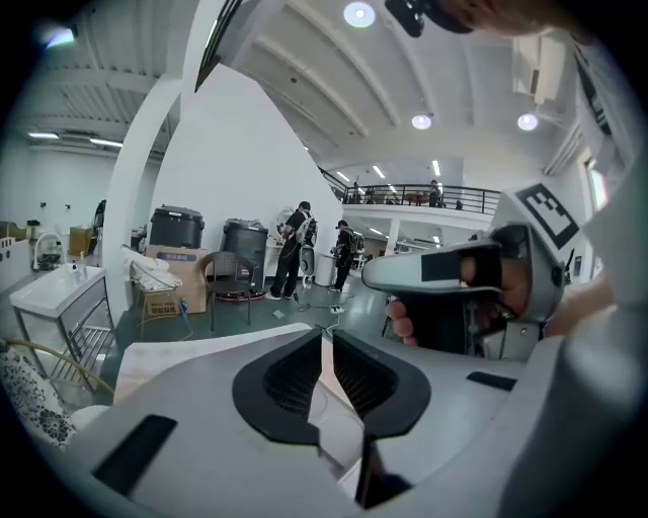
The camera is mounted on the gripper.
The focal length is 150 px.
Prompt: So how far away from us is the spot at pixel (x=310, y=310) in this picture? (in centimeters)
Response: 209

Prompt: Is the spot at pixel (x=399, y=211) farther from the camera than the spot at pixel (x=187, y=286)?
Response: yes

Prompt: Between the spot at pixel (x=323, y=190) and the spot at pixel (x=251, y=181), which is at greater depth?
Response: spot at pixel (x=323, y=190)

Prompt: How far into the scene is the spot at pixel (x=321, y=208), counting from the camera? (in centimeters)
Response: 342

Prompt: Tell me the distance from the camera to the spot at pixel (x=326, y=316). (in centimeters)
Response: 203

Prompt: Work out how far the spot at pixel (x=310, y=310) is from the spot at pixel (x=399, y=211). (in centimeters)
Response: 425

